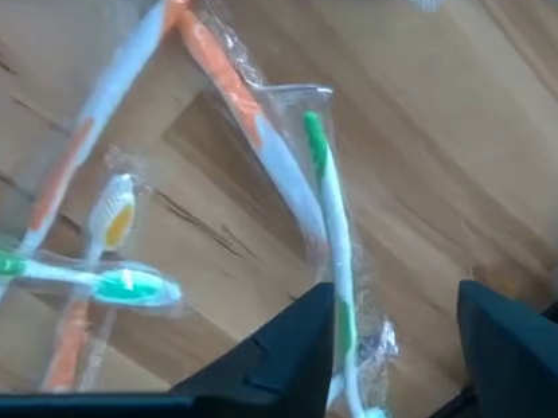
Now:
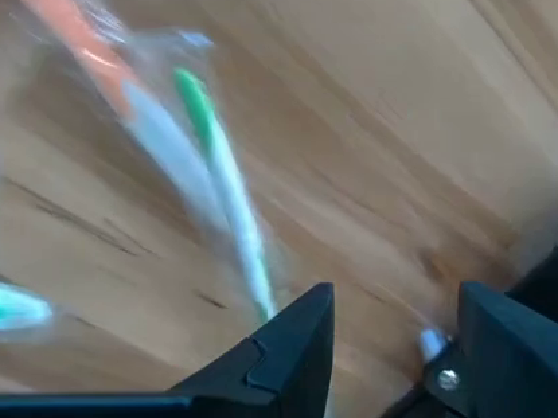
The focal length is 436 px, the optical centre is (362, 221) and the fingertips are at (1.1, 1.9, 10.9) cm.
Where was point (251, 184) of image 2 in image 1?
[345, 201]
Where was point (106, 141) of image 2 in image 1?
[235, 163]
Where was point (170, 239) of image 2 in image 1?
[274, 243]
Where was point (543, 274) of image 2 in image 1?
out of view
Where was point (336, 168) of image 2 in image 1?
[409, 192]
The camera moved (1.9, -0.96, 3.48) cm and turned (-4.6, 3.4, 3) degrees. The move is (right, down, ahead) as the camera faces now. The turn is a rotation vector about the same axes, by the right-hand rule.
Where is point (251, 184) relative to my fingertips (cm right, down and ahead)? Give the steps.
In image 1: (345, 201)
Lens distortion: small
Corrected for the turn = (345, 201) rotated by (4.6, -3.4, -3) degrees = (317, 167)
Shift in x = 317 - 251 = 66 px
Pixels from centre = 317 - 362 = -45 px
Depth = (focal length · move right - pixels from centre · move ahead) / shift = (436 · 1.9 - (-45) · 3.48) / 66 = (828.4 - (-156.6)) / 66 = 985 / 66 = 14.9 cm
Right of the camera = (x - centre x) · depth / focal length = (251 - 362) · 14.9 / 436 = -3.8 cm
Down from the camera = (y - centre y) · depth / focal length = (184 - 221) · 14.9 / 436 = -1.3 cm
From the fingertips = (right, down, depth) - fingertips = (-3.8, -1.3, 14.9) - (1.1, 1.9, 10.9) = (-4.9, -3.2, 4.0) cm
Would the fingertips close on that exact spot? no
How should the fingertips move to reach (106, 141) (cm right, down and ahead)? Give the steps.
In image 1: (235, 163)
Lens distortion: small
Corrected for the turn = (235, 163) rotated by (4.6, -3.4, -3) degrees = (201, 133)
Shift in x = 201 - 106 = 95 px
Pixels from centre = 201 - 362 = -161 px
Depth = (focal length · move right - pixels from centre · move ahead) / shift = (436 · 1.9 - (-161) · 3.48) / 95 = (828.4 - (-560.28)) / 95 = 1388.68 / 95 = 14.6 cm
Right of the camera = (x - centre x) · depth / focal length = (106 - 362) · 14.6 / 436 = -8.6 cm
Down from the camera = (y - centre y) · depth / focal length = (141 - 221) · 14.6 / 436 = -2.7 cm
From the fingertips = (right, down, depth) - fingertips = (-8.6, -2.7, 14.6) - (1.1, 1.9, 10.9) = (-9.7, -4.6, 3.7) cm
Would the fingertips close on that exact spot? no
